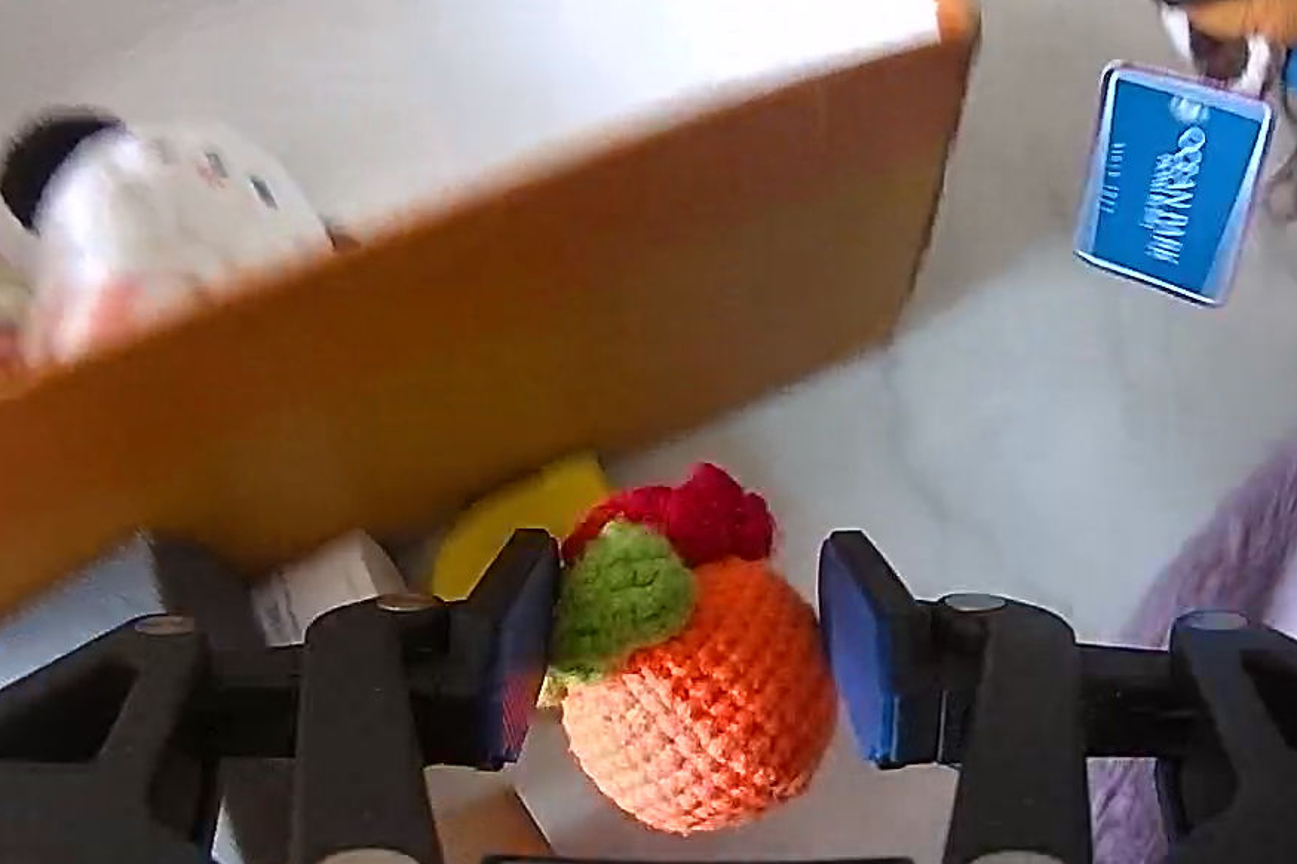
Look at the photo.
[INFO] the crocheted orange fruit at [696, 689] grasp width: 34 millimeters.
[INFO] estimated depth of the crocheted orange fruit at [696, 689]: 128 millimeters.
